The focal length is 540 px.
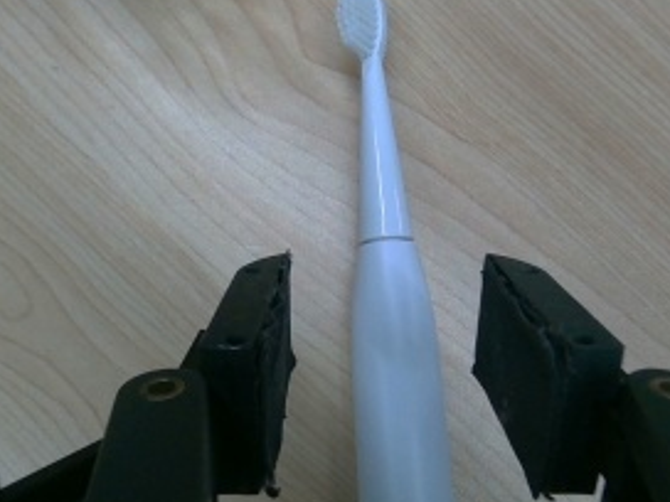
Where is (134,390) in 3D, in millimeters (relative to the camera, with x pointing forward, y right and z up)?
(69, -26, -18)

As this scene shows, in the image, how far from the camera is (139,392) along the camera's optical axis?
68 millimetres

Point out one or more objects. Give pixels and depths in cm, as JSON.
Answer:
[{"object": "thicker handle", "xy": [390, 338], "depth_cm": 13.9}]

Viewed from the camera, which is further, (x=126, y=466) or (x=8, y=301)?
(x=8, y=301)

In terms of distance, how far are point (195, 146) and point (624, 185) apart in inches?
5.32

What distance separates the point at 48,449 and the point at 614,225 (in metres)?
0.182

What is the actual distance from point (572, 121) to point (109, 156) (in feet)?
0.481

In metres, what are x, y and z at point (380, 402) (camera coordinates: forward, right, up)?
(0.137, 0.012, -0.039)

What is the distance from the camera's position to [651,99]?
17.2 cm

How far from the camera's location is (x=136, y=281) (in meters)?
0.161

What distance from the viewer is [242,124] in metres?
0.170

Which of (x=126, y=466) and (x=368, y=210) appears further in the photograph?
(x=368, y=210)

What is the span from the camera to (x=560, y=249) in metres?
0.163

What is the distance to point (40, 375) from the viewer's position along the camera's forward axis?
0.156 meters

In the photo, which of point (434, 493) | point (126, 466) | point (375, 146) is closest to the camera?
point (126, 466)

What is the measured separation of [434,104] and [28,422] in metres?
0.155

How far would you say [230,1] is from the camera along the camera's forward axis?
0.177 metres

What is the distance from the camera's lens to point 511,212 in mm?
165
